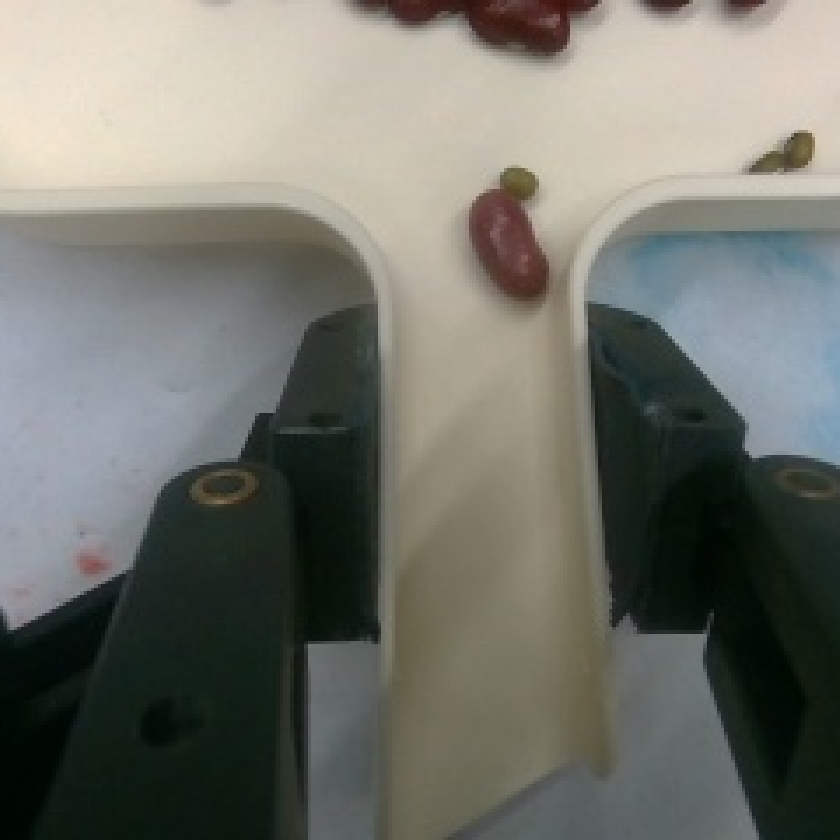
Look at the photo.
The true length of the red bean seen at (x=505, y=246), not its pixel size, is 1.6 centimetres.
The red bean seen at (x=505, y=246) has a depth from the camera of 10.0 centimetres.
